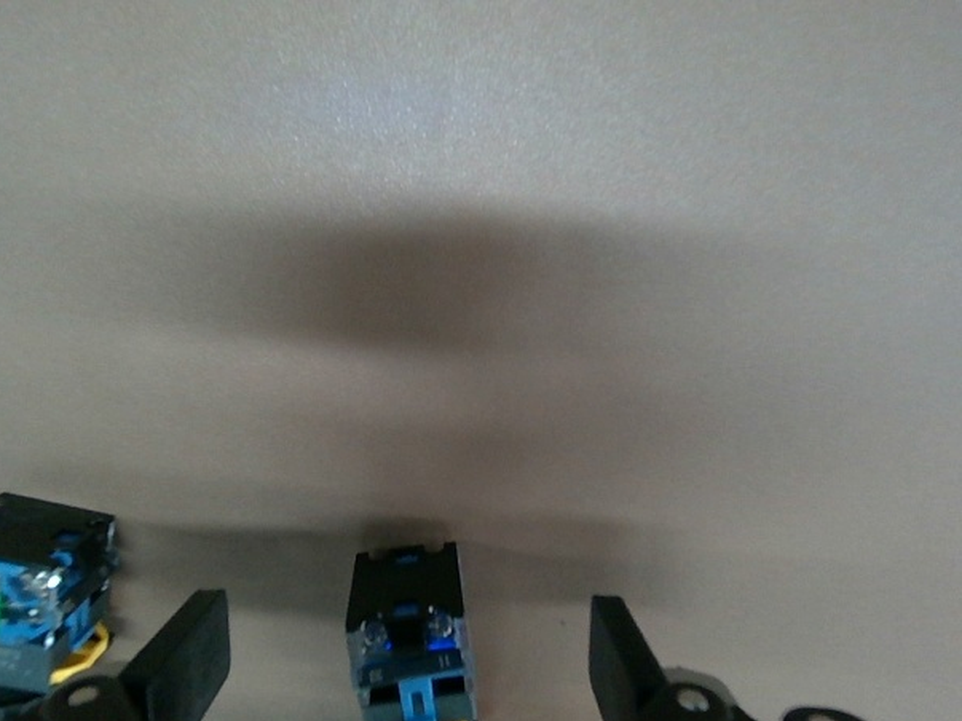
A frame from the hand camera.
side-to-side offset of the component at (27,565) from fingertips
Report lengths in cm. From here, 9.5 cm left.
